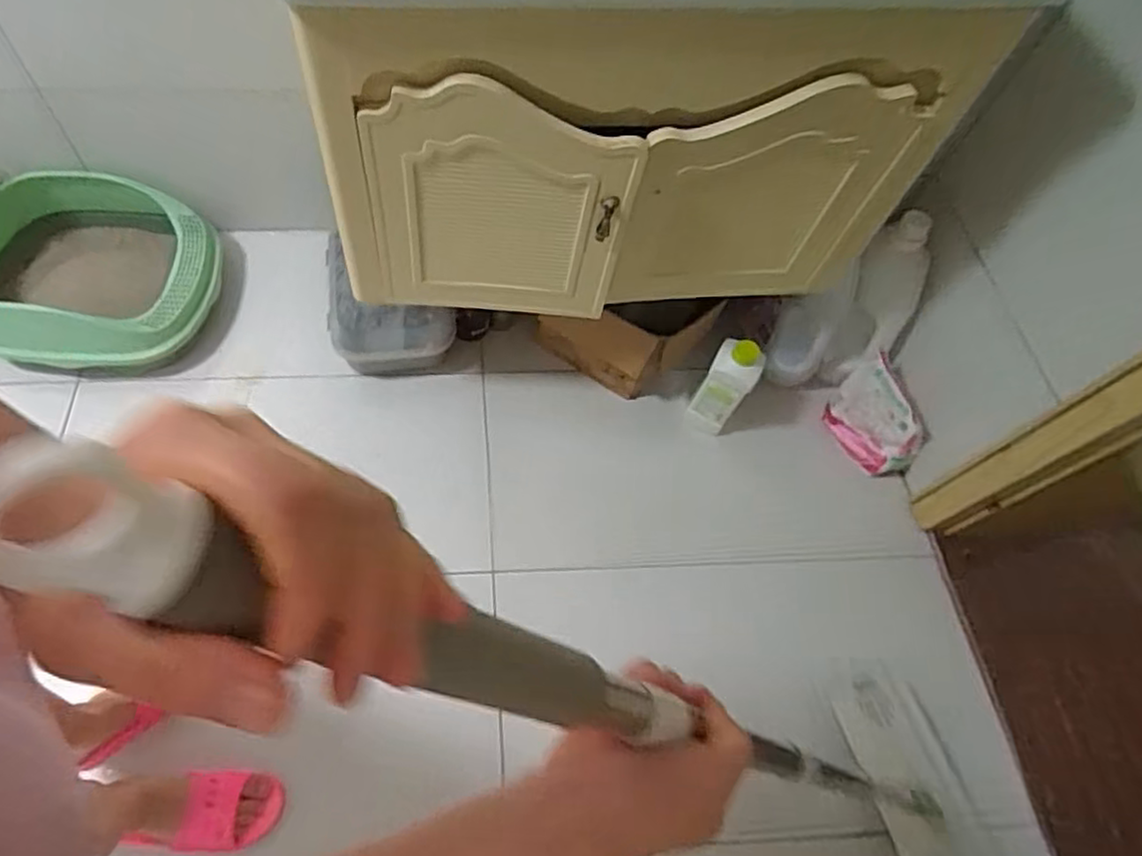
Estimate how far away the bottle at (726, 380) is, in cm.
124.8
